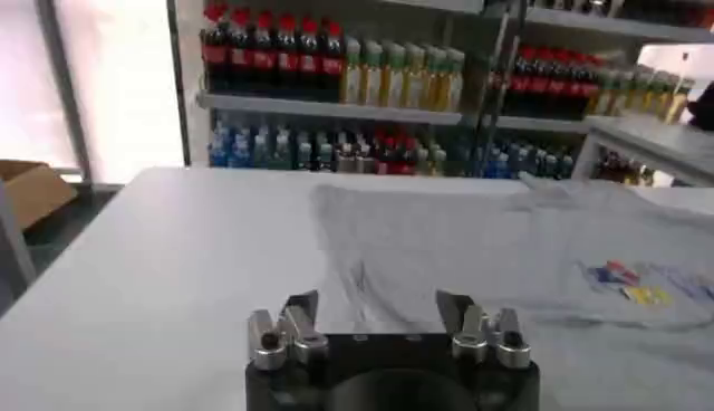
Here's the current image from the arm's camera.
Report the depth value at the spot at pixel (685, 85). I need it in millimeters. 1448 mm
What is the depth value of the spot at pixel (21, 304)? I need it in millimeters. 267 mm
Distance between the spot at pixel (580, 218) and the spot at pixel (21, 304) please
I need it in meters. 0.594 m
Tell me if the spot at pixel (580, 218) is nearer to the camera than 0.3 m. Nope
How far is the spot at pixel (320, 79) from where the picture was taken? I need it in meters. 1.200 m
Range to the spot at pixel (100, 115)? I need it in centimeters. 167.3 cm
